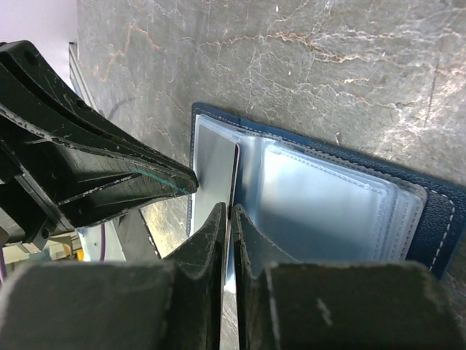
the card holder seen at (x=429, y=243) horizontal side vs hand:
right
